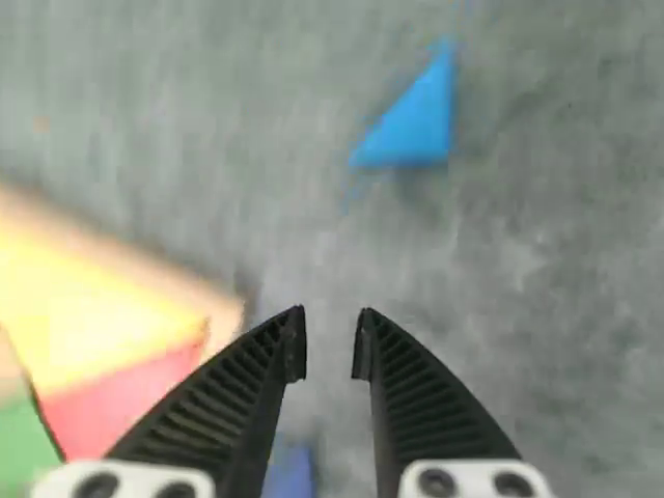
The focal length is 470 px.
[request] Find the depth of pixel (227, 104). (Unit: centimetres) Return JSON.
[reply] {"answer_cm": 16.6}
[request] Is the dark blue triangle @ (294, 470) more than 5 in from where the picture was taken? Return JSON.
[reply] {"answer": true}
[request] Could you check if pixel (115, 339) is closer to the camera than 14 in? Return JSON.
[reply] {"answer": true}
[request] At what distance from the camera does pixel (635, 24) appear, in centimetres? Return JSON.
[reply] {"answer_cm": 15.9}
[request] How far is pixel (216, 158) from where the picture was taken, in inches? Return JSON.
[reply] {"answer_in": 6.7}
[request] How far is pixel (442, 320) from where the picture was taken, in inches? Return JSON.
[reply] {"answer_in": 7.1}
